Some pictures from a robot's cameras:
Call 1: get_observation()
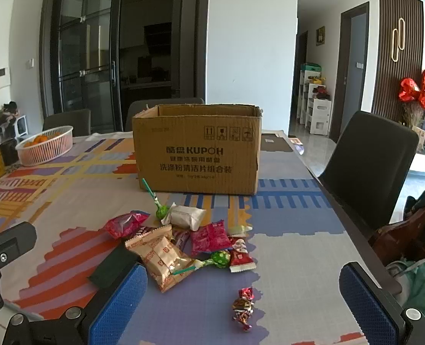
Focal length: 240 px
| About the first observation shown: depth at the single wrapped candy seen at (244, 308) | 0.21 m |
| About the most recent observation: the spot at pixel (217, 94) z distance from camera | 1.59 m |
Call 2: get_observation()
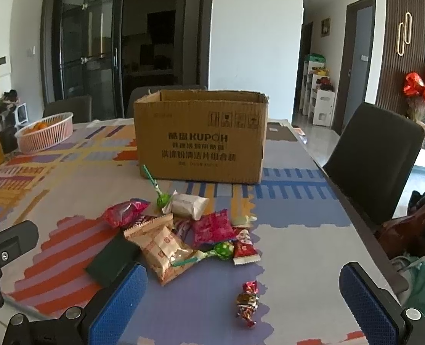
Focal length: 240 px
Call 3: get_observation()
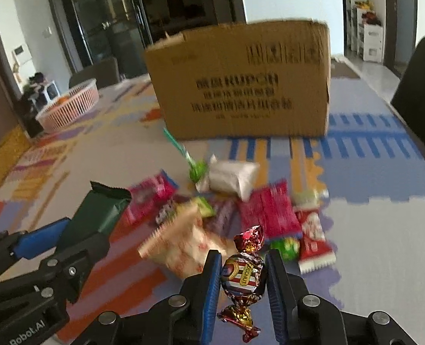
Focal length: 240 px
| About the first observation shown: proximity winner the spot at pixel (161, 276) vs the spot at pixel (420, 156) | the spot at pixel (161, 276) |
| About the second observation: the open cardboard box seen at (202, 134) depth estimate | 0.40 m |
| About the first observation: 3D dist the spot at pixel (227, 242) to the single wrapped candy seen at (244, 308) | 0.10 m |
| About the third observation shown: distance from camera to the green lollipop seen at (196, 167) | 0.27 m |
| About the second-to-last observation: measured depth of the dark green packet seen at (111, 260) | 0.26 m |
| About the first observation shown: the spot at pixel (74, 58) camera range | 1.67 m |
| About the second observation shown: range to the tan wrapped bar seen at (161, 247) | 0.25 m |
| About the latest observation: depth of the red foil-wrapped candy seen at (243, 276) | 0.10 m |
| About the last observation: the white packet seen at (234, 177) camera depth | 0.24 m |
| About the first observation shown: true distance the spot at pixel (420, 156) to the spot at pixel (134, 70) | 4.02 m |
